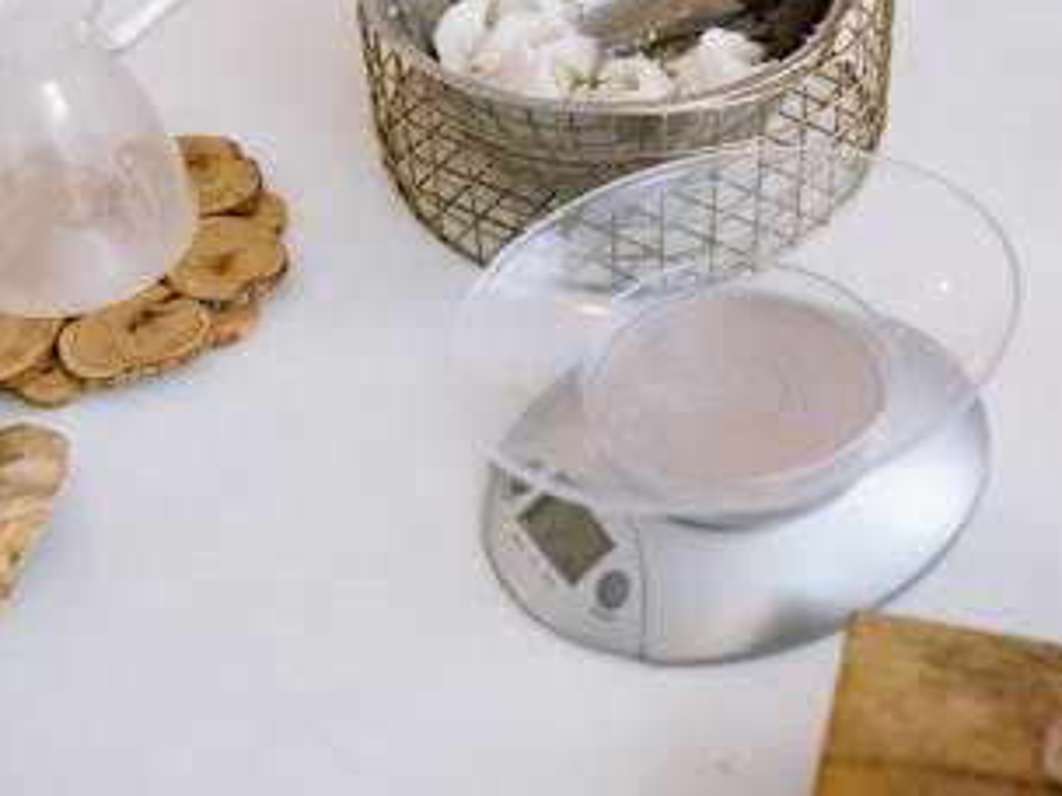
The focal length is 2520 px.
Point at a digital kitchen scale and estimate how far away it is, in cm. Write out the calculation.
Pixel: (735, 396)
Endpoints: (490, 549), (1000, 235)
Apparent span = √((1000 − 490)² + (549 − 235)²) = 599 px
Actual span ≈ 23.6 cm
Depth = focal length × actual span / apparent span = 2520 × 23.6 / 599 = 99.3 cm
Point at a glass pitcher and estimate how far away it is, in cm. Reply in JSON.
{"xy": [47, 148], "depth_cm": 101.9}
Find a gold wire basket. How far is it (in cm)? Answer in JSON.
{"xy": [595, 144], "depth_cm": 106.1}
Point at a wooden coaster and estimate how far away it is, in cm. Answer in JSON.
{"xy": [120, 326], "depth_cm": 107.2}
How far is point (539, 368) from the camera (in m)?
1.007
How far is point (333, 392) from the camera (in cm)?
106.2
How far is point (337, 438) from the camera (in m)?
1.041
